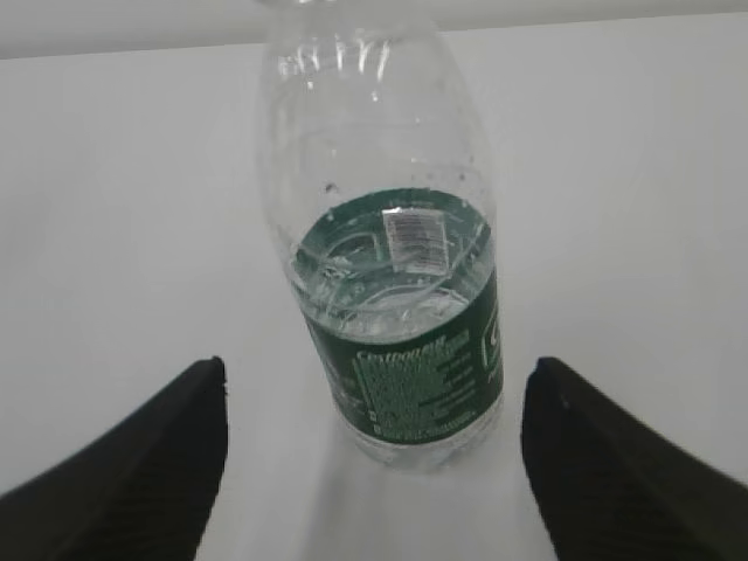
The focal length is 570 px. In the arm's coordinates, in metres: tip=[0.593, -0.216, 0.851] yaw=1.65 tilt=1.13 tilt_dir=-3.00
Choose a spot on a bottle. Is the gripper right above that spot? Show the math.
Bottle: pixel (397, 314)
Going straight down, the gripper lands at: (404, 515)
Gap right in the image ≈ 0.006 m
Gap up in the image ≈ 0.024 m
Image right, in the arm's axes = (cos(yaw), sin(yaw)) = (cos(1.65), sin(1.65)) = (-0.079, 0.997)
Image up, in the arm's axes = (-sin(yaw), cos(yaw)) = (-0.997, -0.079)
Move = gap right * image right + gap up * image up = 0.006 * (-0.079, 0.997) + 0.024 * (-0.997, -0.079) = (-0.024, 0.004) m
New position = tip + move = (0.593, -0.216) + (-0.024, 0.004) = (0.569, -0.212) m
Distance to move = sqrt((-0.024)^2 + 0.004^2) = 0.024 m
Lined up (within 0.02 m)? 0.024 >= 0.02, so no
